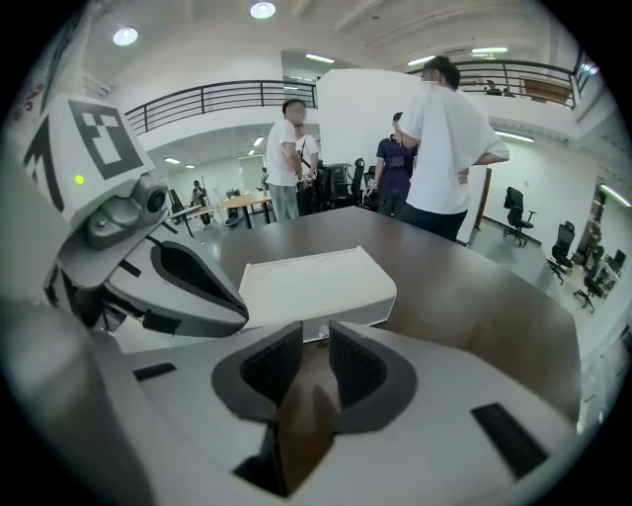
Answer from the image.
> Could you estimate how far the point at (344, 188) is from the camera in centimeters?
279.7
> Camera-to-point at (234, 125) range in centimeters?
277.4
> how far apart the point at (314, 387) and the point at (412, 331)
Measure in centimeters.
19.0
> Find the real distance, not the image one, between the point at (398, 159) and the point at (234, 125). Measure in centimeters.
390.6
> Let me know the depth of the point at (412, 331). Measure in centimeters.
22.1
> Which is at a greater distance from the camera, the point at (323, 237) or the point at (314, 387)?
point at (323, 237)
